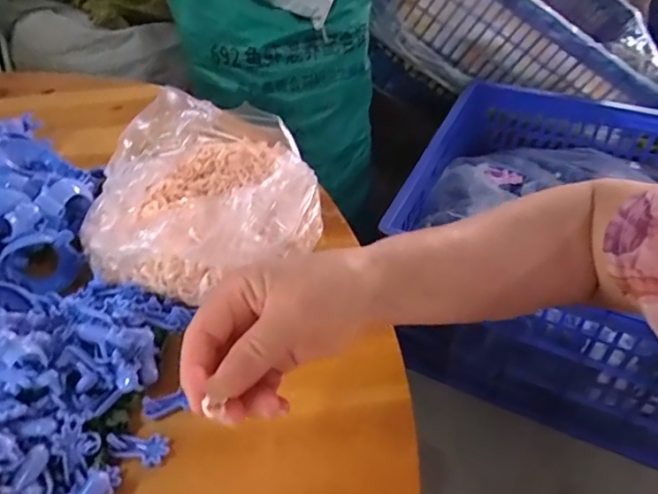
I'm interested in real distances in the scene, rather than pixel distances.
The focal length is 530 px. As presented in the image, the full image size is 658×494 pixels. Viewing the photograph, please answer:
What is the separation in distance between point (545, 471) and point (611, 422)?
164mm

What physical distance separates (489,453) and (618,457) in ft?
0.876

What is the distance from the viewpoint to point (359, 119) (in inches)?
46.01

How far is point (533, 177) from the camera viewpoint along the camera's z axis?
3.916 ft

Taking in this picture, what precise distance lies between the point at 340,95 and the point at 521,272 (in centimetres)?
80.1

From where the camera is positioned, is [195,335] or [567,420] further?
[567,420]

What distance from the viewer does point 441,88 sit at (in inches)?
56.96

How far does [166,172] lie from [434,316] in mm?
301

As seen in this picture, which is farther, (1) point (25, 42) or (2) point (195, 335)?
(1) point (25, 42)

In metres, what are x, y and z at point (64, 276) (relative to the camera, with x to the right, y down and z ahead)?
(-0.237, 0.027, 0.474)

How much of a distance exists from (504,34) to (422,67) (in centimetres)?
21.5

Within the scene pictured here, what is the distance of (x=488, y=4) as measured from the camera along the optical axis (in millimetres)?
1232

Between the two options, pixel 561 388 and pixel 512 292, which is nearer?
pixel 512 292

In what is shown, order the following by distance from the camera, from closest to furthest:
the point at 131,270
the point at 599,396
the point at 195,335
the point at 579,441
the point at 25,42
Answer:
the point at 195,335 < the point at 131,270 < the point at 599,396 < the point at 579,441 < the point at 25,42

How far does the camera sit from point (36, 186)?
0.474m

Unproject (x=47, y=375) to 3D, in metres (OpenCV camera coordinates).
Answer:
(-0.182, 0.083, 0.343)

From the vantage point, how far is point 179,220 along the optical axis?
0.391 m

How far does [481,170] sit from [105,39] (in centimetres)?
91.0

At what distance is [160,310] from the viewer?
0.413 metres

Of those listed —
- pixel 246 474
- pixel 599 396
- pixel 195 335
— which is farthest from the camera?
pixel 599 396

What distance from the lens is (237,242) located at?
1.300 ft

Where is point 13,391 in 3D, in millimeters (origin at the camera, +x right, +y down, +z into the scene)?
(-198, 91, 332)

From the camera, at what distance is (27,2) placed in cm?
124.4
